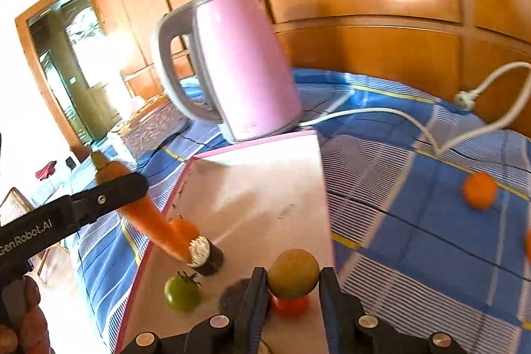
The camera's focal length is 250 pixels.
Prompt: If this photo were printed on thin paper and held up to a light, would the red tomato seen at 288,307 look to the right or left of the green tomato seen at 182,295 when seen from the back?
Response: left

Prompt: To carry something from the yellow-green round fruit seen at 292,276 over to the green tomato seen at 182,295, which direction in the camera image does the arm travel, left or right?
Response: left

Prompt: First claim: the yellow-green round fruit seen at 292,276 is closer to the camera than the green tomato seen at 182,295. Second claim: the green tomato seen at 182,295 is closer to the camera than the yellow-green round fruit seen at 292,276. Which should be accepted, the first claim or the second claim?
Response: the first claim

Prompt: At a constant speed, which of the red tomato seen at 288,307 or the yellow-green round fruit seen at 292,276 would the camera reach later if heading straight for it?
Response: the red tomato

